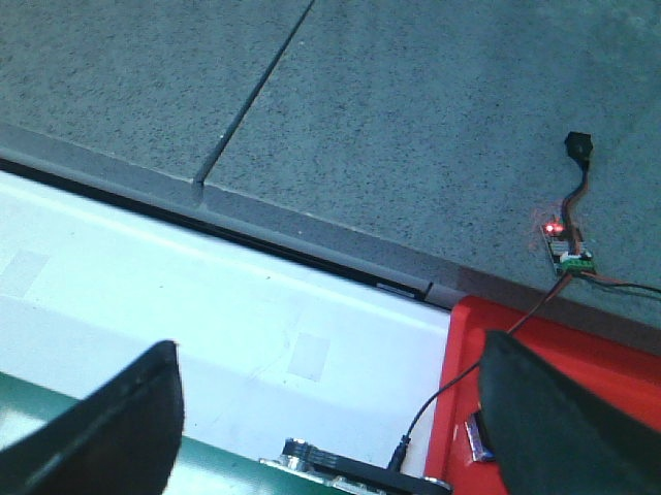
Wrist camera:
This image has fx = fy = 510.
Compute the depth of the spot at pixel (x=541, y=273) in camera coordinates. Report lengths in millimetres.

420 mm.

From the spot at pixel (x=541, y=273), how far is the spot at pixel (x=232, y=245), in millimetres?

291 mm.

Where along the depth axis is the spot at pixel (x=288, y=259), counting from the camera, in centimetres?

52.0 cm.

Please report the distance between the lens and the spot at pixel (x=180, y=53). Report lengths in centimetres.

53.5 cm.

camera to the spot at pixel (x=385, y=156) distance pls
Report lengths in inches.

19.0 in.

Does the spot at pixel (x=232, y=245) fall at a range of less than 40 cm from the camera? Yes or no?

No.

